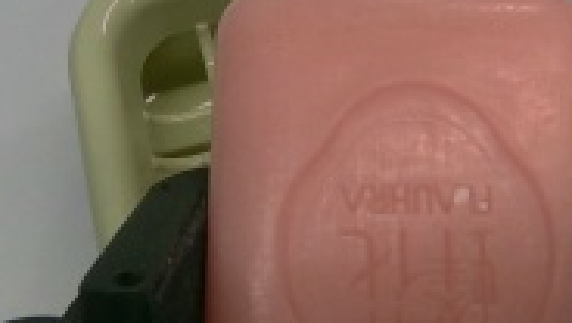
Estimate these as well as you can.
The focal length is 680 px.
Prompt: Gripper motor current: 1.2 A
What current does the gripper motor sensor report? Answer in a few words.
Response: 1.2 A

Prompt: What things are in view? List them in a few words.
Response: Soap bar, green dish, black gripper part

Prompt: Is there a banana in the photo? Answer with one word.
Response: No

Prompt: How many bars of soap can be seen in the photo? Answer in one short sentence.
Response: There is one bar of soap.

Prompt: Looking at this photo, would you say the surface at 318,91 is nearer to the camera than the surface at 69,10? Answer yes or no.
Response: yes

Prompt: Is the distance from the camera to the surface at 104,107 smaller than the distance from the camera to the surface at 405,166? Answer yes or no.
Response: no

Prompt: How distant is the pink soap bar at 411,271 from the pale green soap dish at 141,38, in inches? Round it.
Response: Straight line: 3 in.

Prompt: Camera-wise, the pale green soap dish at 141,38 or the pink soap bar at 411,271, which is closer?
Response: The pink soap bar is closest.

